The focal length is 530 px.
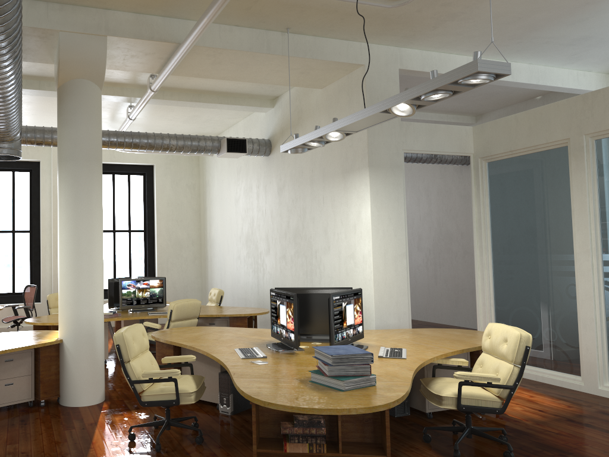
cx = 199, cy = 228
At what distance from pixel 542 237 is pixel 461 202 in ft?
16.5

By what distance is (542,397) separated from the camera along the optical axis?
5856 millimetres

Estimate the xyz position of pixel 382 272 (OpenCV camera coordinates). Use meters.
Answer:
(2.41, 0.57, 6.91)

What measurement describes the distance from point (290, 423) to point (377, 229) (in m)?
4.06

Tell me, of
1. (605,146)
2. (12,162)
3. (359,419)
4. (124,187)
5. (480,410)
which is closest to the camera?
(359,419)

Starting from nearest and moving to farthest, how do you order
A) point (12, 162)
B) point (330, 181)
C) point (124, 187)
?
1. point (330, 181)
2. point (12, 162)
3. point (124, 187)

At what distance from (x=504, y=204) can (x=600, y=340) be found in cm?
202

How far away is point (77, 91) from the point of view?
19.9 ft

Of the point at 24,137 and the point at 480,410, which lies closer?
the point at 480,410

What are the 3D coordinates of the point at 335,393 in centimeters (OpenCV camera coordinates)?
(88, 107, 343)

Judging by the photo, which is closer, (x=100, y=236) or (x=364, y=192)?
(x=100, y=236)

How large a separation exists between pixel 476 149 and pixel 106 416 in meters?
6.11

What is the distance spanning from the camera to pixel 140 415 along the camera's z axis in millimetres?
5524

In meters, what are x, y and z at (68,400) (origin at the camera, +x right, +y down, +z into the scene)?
(-1.46, 1.92, 5.90)

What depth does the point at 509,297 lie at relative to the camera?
7060 mm

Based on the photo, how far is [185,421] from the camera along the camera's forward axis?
527 cm

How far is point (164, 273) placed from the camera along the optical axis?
13.1 m

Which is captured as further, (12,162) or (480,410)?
(12,162)

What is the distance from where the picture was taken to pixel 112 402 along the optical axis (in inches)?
237

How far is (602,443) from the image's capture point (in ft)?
14.7

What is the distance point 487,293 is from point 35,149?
31.6 feet

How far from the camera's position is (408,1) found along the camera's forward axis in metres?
5.81

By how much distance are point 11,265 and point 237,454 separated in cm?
1568
